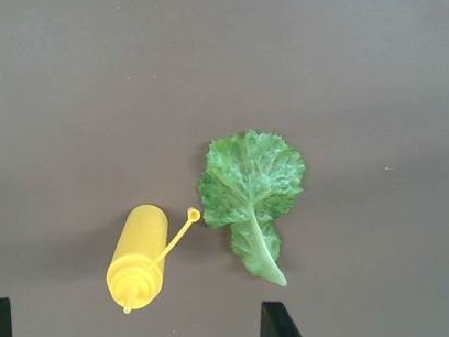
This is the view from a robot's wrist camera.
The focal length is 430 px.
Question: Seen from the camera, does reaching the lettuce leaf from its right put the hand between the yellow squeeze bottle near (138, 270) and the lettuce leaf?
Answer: No

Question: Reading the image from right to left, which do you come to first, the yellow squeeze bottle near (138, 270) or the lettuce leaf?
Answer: The lettuce leaf

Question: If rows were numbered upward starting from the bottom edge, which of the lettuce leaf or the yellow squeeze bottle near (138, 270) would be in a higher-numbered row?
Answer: The lettuce leaf

